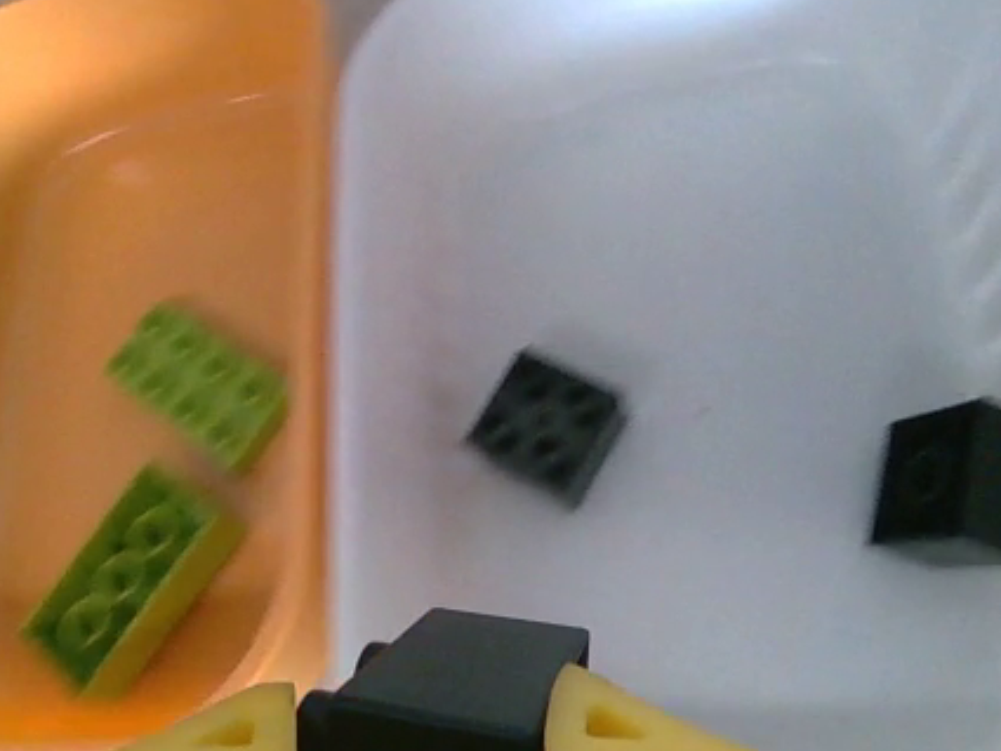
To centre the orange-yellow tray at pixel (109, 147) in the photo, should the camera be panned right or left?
left

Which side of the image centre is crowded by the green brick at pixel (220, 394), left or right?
left

